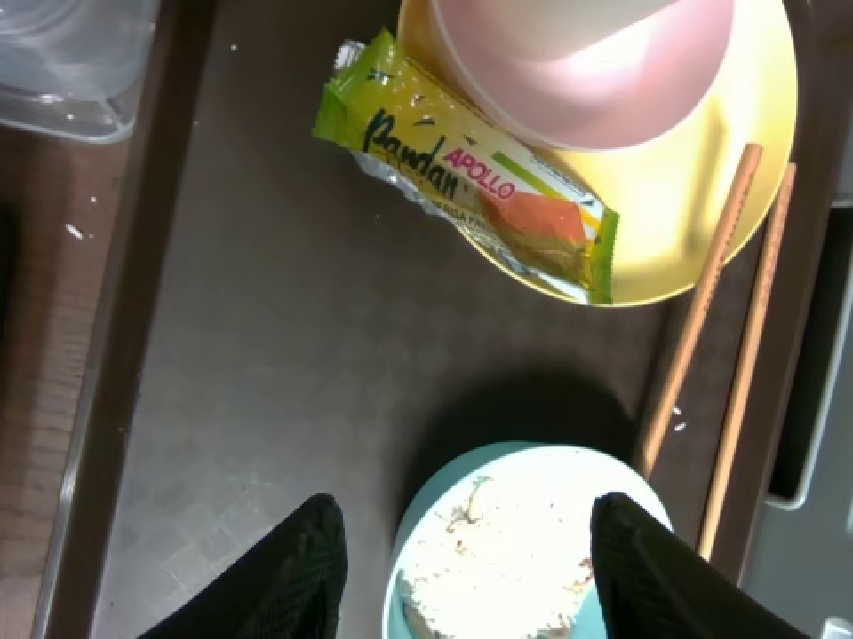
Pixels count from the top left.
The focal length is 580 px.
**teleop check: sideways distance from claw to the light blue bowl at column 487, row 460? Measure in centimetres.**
About 1.0 cm to the right.

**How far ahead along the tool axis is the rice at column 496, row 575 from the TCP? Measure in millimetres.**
Estimated 104 mm.

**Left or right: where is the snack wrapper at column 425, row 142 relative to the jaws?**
Left!

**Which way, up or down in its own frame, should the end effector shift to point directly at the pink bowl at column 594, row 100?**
In the gripper frame, pointing straight at the pink bowl at column 594, row 100 requires the gripper to move up.

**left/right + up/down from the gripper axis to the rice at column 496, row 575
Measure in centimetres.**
In the end effector's frame, pointing the fingers straight at the rice at column 496, row 575 calls for a shift of 1.5 cm to the right and 13.6 cm down.

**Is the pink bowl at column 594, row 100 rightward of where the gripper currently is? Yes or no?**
Yes

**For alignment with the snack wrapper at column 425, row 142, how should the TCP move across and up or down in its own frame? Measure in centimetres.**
The gripper should go 1.3 cm to the left and 3.9 cm up.

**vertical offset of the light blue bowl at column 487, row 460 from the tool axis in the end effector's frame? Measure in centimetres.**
It's 7.8 cm down in the gripper's frame.

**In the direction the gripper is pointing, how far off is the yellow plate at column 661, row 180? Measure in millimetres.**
The yellow plate at column 661, row 180: 193 mm.

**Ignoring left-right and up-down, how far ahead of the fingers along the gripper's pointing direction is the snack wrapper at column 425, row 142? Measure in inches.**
About 5.6 in, forward only.

